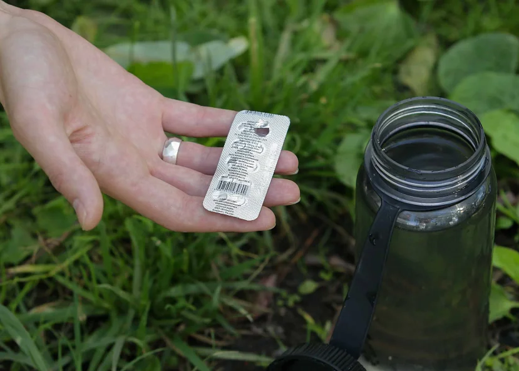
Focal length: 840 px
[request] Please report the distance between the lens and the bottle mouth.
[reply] 465mm
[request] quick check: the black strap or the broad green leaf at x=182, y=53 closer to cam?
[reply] The black strap
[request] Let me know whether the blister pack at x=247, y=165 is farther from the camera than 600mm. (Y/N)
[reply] N
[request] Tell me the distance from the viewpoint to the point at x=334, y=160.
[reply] 591mm
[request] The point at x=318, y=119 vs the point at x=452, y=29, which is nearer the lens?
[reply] The point at x=318, y=119
